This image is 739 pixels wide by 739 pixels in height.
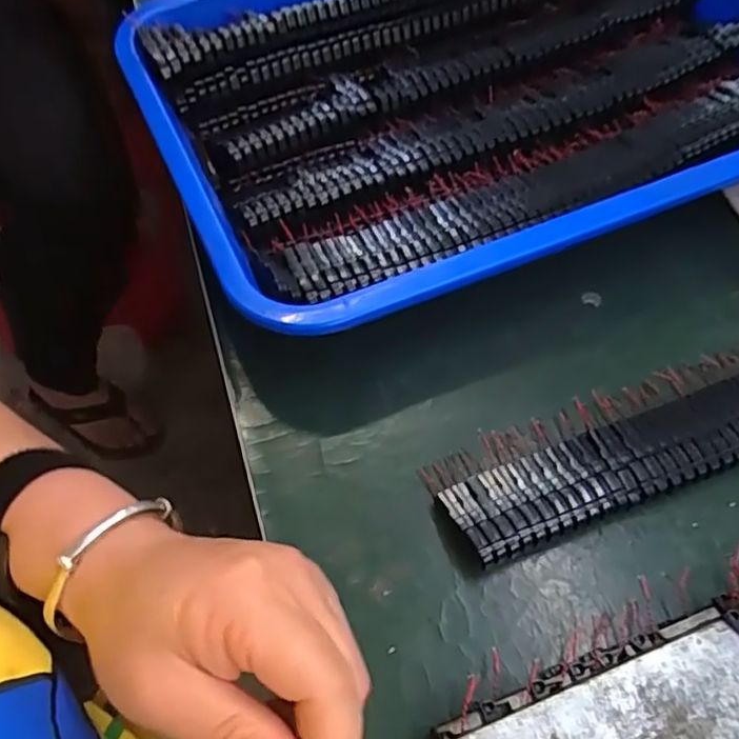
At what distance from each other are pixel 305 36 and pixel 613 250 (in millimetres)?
214

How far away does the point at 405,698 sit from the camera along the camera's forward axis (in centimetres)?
24.5

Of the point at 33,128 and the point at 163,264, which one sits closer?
the point at 33,128

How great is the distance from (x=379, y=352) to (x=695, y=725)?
208 millimetres

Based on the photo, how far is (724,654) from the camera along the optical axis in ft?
0.75

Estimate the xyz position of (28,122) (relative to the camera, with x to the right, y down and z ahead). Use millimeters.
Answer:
(-498, -347, 1021)

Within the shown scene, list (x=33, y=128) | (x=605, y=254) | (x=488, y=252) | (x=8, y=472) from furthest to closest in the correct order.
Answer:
(x=33, y=128)
(x=605, y=254)
(x=488, y=252)
(x=8, y=472)

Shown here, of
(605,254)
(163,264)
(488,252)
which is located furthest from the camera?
(163,264)

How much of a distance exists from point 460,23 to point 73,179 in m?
0.86

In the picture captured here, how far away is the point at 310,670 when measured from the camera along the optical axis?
171 mm

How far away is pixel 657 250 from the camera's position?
37.8 centimetres

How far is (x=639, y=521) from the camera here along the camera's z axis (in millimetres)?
288

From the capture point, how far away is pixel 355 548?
0.28 meters

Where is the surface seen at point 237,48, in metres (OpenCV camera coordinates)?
(-0.075, -0.173, 0.403)

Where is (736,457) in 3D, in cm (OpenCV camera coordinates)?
(15.9, 4.0, 28.8)

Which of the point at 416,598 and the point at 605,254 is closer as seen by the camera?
the point at 416,598

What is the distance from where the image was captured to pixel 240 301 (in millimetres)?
302

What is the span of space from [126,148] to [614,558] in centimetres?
102.0

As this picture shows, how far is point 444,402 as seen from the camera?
320 mm

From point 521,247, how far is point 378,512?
137mm

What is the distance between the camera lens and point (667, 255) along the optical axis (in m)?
0.38

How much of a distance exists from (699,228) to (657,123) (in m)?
0.06
